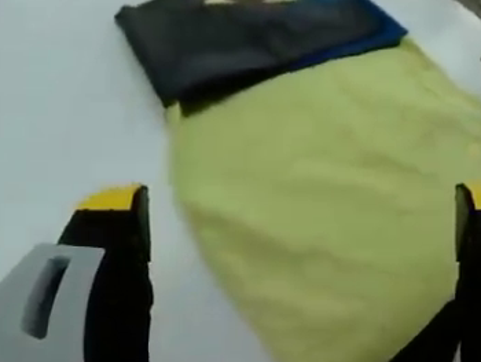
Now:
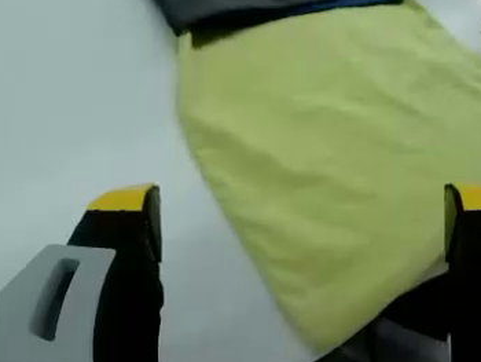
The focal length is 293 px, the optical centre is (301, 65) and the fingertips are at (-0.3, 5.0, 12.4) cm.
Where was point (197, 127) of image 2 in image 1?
[192, 211]
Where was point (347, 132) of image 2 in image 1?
[344, 201]
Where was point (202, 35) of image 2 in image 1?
[192, 102]
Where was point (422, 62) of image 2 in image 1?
[420, 112]
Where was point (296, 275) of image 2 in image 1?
[297, 342]
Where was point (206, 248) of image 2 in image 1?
[206, 321]
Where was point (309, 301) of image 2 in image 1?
out of view
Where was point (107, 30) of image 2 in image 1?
[94, 97]
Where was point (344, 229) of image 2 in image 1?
[343, 298]
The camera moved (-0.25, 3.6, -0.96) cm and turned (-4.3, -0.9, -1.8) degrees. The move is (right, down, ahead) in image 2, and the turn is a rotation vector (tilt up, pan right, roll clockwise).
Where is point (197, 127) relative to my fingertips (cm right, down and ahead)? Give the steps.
Match in image 1: (192, 211)
Lens distortion: too large to triangulate
Depth by eye ≈ 18.2 cm
Right of the camera ≈ -6.9 cm
Down from the camera ≈ 4.1 cm
Offset = (right, down, depth) - fingertips = (-6.9, 4.1, 18.2) - (-0.3, 5.0, 12.4) = (-6.6, -0.9, 5.8) cm
Between the fingers? no
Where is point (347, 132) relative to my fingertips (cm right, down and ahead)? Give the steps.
Match in image 1: (344, 201)
Lens distortion: too large to triangulate
Depth by eye ≈ 21.4 cm
Right of the camera = (x - centre x) × depth / focal length = (347 - 301) × 21.4 / 293 = 3.4 cm
Down from the camera = (y - centre y) × depth / focal length = (132 - 65) × 21.4 / 293 = 4.9 cm
Offset = (right, down, depth) - fingertips = (3.4, 4.9, 21.4) - (-0.3, 5.0, 12.4) = (3.7, -0.1, 9.0) cm
Between the fingers? no
